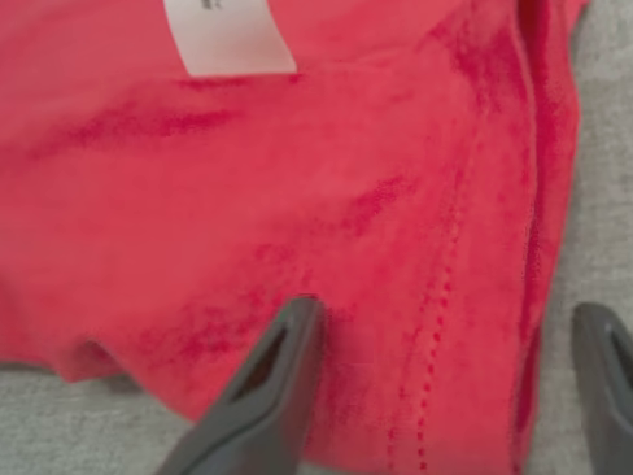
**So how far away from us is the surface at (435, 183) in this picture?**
Looks like 0.115 m.

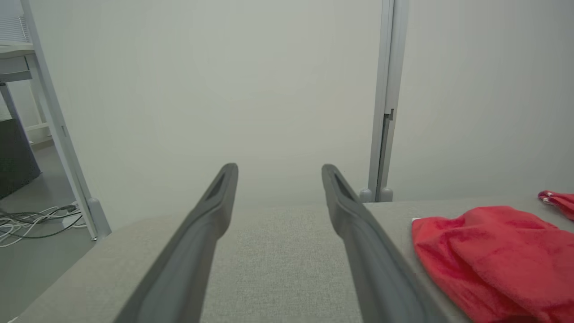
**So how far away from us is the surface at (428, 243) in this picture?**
Looks like 0.262 m.

